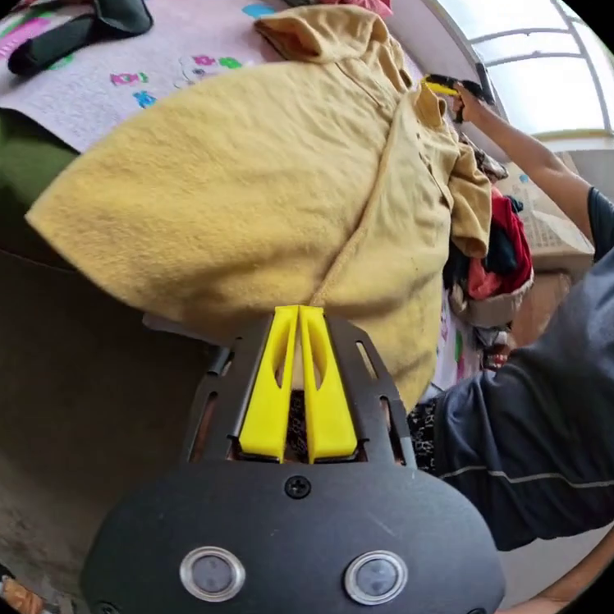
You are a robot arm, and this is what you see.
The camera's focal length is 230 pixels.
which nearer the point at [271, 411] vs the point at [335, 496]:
the point at [335, 496]
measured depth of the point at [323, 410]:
2.8 inches
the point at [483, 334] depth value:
30.9 inches
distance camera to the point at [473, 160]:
20.9 inches
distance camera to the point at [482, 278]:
24.7 inches
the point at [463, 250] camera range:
22.2 inches
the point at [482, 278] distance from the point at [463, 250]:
6.1 inches
